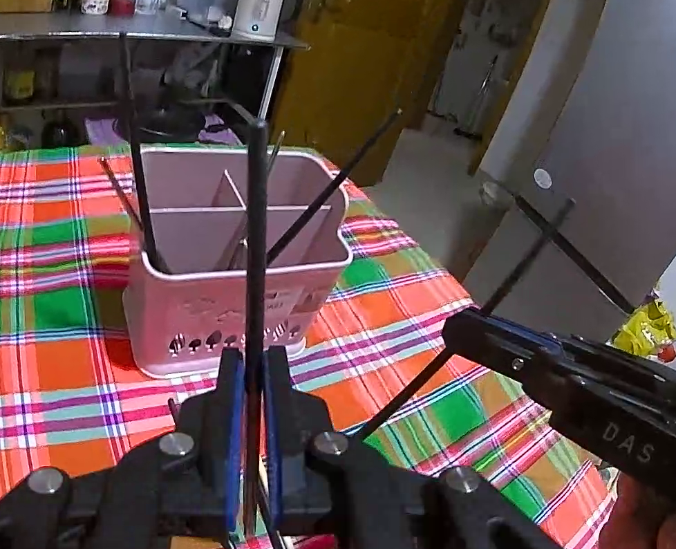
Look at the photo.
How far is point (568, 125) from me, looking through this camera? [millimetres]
981
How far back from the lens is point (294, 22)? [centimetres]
135.0
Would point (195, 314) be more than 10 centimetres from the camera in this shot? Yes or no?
Yes
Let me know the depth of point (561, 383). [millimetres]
131
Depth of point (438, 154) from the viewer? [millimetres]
3149
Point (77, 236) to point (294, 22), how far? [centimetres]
133.7
